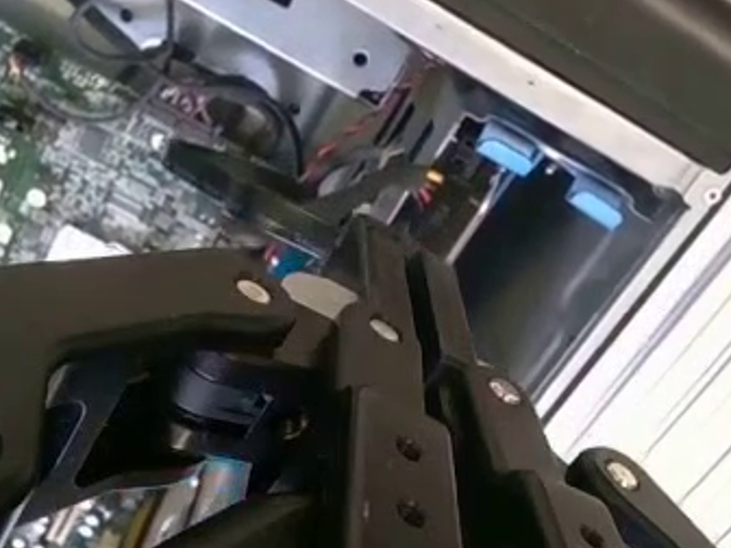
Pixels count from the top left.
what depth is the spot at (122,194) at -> 40.0 cm
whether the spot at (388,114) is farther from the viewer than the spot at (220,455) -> Yes
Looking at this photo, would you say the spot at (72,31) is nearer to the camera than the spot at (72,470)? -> No
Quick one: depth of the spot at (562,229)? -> 32.3 cm
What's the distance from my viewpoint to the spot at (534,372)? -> 28.9 cm
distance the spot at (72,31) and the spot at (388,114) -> 16.5 cm
